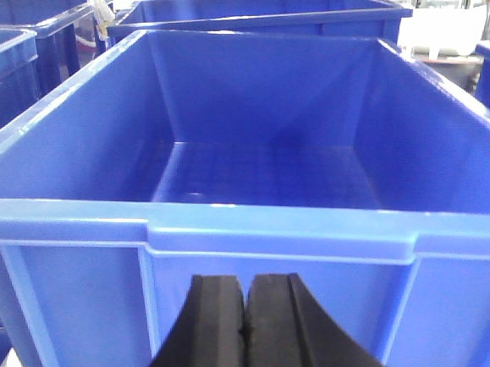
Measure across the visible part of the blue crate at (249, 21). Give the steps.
Real size ≈ 44.3 cm
Edges: (113, 22), (399, 20)
Size in pixels = sqrt((399 - 113)^2 + (22 - 20)^2) = 286 px
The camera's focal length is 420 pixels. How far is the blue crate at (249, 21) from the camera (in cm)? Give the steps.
Depth = focal length * real size / size in pixels = 420 * 44.3 / 286 = 65.1 cm
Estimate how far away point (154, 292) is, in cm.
22.3
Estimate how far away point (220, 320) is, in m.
0.087
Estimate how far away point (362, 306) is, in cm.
22.9
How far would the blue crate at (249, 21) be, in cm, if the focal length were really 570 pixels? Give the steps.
Depth = focal length * real size / size in pixels = 570 * 44.3 / 286 = 88.3 cm
